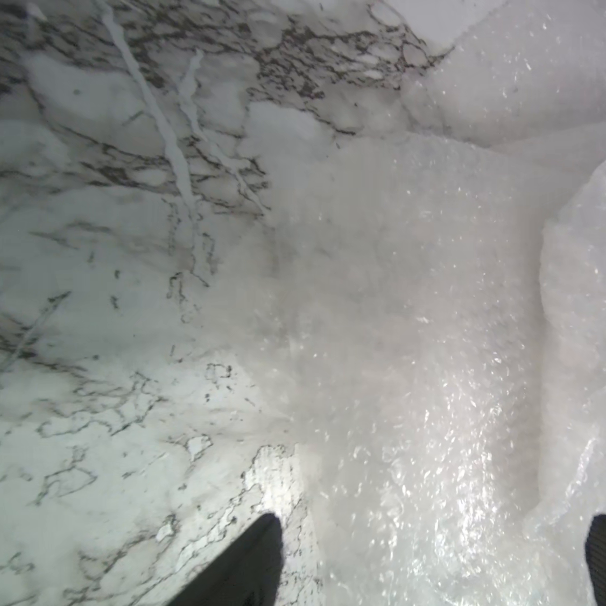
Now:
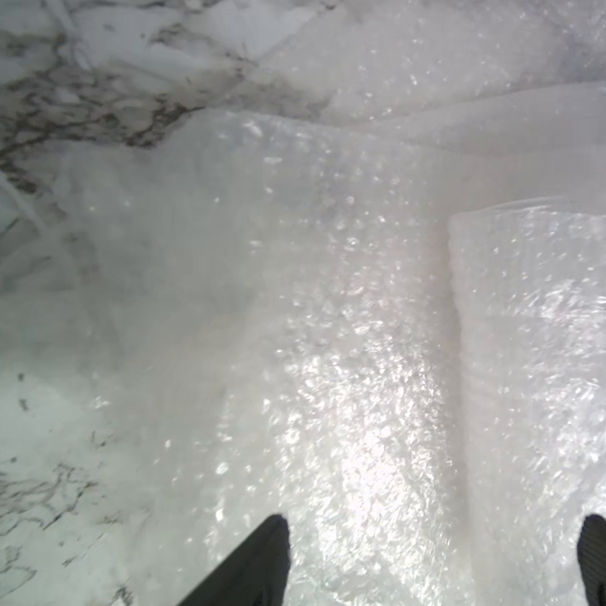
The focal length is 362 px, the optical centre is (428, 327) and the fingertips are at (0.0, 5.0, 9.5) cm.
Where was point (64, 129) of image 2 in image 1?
[200, 31]
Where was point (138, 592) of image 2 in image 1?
[186, 521]
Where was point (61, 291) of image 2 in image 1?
[168, 194]
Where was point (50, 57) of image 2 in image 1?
out of view
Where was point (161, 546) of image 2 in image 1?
[211, 481]
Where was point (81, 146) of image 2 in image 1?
[212, 50]
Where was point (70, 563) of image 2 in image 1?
[129, 476]
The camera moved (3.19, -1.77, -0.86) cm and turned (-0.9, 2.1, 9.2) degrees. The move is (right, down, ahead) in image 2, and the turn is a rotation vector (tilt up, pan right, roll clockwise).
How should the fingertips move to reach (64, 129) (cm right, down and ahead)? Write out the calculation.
In image 1: (200, 31)
Lens distortion: small, but non-square pixels can throw off triangulation
Depth by eye: about 12.8 cm
Right of the camera: about -12.9 cm
Down from the camera: about -6.6 cm
From the fingertips = (right, down, depth) - fingertips = (-12.9, -6.6, 12.8) - (0.0, 5.0, 9.5) = (-12.9, -11.6, 3.3) cm
Between the fingers? no
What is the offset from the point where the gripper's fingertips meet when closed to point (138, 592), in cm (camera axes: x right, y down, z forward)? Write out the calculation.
In image 1: (186, 521)
Lens distortion: small
With the camera's turn undone = (186, 521) rotated by (0.9, -2.1, -9.2) degrees = (203, 556)
Disparity in x = 203 - 138 = 65 px
Pixels from centre = 203 - 428 = -225 px
Depth = (focal length * move right - pixels from centre * move ahead) / disparity = (362 * 3.19 - (-225) * (-0.86)) / 65 = (1154.78 - 193.5) / 65 = 961.28 / 65 = 14.8 cm
Right of the camera: about -12.0 cm
Down from the camera: about 10.2 cm
From the fingertips = (right, down, depth) - fingertips = (-12.0, 10.2, 14.8) - (0.0, 5.0, 9.5) = (-12.0, 5.2, 5.3) cm
Between the fingers? no
